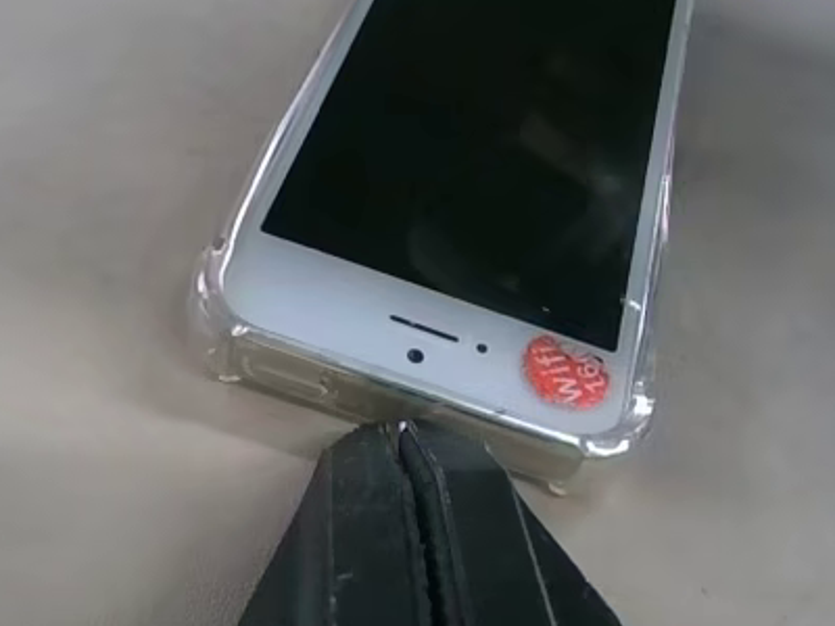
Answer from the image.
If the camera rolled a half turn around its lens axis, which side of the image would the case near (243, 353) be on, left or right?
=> right
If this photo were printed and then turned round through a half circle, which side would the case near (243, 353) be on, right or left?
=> right
